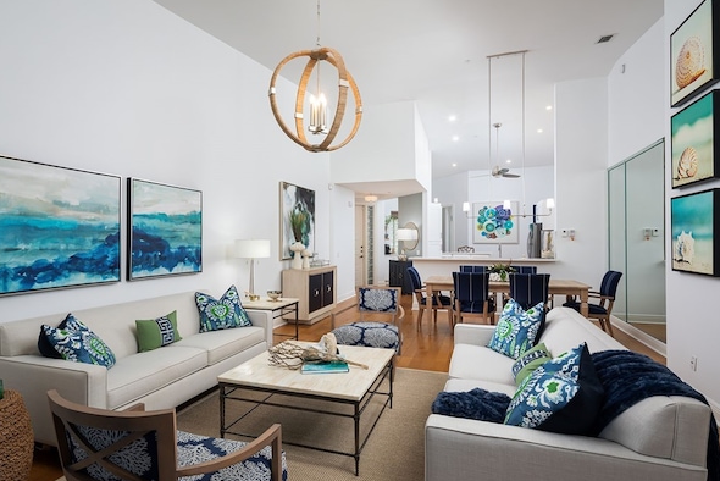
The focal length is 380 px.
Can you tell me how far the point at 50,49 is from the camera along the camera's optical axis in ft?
9.07

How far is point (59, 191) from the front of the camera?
2.77 metres

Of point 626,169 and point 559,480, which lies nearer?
point 559,480

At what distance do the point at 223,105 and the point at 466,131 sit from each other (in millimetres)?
5671

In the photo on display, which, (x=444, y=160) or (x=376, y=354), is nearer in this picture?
(x=376, y=354)

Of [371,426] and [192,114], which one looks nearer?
[371,426]

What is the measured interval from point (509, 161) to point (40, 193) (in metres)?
11.5

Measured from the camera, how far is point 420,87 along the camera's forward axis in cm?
611

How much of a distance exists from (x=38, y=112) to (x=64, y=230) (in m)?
0.85

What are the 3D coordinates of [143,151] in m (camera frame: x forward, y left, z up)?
(3.52, 2.03, 0.83)

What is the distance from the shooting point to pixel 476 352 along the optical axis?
2916mm

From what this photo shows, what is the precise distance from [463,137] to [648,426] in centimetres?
839

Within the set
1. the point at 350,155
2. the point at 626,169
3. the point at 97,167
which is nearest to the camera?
the point at 97,167

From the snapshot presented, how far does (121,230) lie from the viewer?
3.29m

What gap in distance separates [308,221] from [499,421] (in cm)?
507

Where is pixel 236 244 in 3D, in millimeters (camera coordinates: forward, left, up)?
(4490, 1479, -53)

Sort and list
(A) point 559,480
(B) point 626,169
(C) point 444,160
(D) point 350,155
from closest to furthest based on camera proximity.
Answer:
1. (A) point 559,480
2. (B) point 626,169
3. (D) point 350,155
4. (C) point 444,160

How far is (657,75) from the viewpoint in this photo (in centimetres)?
459

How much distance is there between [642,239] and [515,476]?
5.01 metres

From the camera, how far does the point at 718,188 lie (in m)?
2.67

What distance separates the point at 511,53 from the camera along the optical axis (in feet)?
16.6

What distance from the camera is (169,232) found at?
3773mm

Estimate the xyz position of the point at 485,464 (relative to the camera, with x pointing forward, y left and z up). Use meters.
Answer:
(1.40, -0.46, -0.83)
